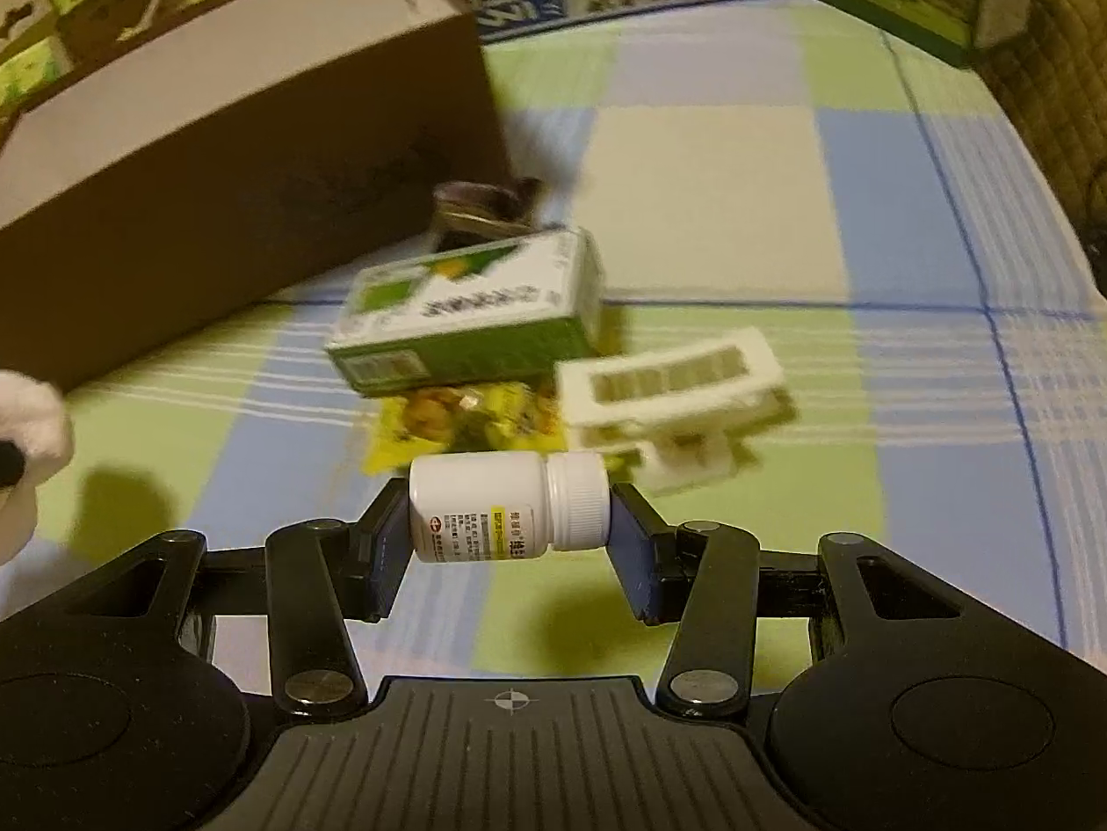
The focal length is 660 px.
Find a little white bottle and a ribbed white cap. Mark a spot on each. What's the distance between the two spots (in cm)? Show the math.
Little white bottle: at (475, 506), depth ≈ 13.2 cm
Ribbed white cap: at (578, 486), depth ≈ 13.6 cm
Difference across the image ≈ 2.2 cm
Depth difference = 13.6 − 13.2 = 0.4 cm
Distance = √(difference across the image² + depth difference²) = √(2.2² + 0.4²) = 2.2 cm
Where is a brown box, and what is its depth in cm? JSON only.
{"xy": [280, 134], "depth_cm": 29.6}
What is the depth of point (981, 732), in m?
0.042
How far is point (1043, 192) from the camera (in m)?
0.302
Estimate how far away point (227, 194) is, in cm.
30.7
